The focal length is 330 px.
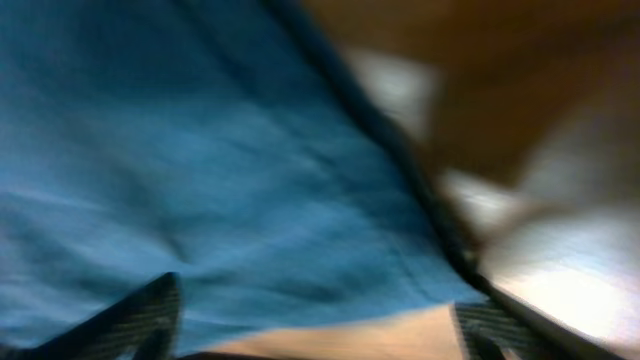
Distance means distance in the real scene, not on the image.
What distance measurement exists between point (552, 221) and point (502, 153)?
0.021 m

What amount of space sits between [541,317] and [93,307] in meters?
0.226

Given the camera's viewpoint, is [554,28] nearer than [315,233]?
Yes

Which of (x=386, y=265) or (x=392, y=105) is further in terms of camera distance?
(x=386, y=265)

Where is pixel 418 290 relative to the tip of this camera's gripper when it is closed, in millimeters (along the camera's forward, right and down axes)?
(11, 33, 2)

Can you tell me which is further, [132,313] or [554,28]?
[132,313]

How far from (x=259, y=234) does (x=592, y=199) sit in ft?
0.293

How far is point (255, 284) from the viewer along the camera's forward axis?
0.140m

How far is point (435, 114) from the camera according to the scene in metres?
0.060

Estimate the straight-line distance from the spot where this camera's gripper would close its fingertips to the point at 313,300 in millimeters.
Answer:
42

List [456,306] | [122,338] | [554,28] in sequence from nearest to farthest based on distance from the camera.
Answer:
[554,28]
[122,338]
[456,306]

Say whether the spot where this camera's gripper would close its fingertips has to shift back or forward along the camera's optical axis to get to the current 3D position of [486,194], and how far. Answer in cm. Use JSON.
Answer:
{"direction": "back", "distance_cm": 2.5}

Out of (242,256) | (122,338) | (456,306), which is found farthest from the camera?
(242,256)

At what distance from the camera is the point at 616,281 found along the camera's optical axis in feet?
0.248

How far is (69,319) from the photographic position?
0.213 metres

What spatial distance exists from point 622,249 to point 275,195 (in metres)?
0.082

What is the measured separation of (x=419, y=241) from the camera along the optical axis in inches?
3.50

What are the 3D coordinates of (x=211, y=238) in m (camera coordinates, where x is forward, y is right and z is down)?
(0.122, -0.040, 0.023)

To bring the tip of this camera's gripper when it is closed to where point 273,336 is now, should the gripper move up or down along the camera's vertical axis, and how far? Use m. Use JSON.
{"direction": "down", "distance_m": 0.054}

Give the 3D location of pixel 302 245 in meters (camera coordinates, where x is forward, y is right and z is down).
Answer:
(0.108, -0.005, 0.022)

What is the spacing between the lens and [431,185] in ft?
0.239

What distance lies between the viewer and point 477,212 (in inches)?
2.92

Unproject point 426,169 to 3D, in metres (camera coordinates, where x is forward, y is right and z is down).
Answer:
(0.070, 0.024, -0.002)

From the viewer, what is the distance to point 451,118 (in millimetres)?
60

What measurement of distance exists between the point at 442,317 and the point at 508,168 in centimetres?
7.2

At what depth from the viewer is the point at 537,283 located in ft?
0.280

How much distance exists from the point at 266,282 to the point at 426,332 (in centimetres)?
6.7
